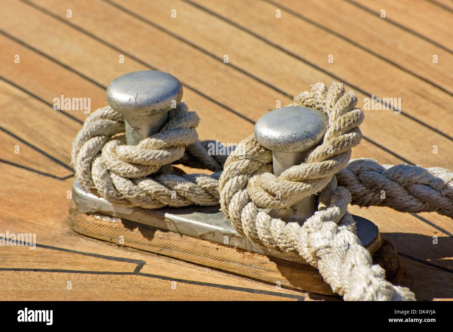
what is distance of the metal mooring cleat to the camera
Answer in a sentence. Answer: It's roughly 812 millimeters from the lens.
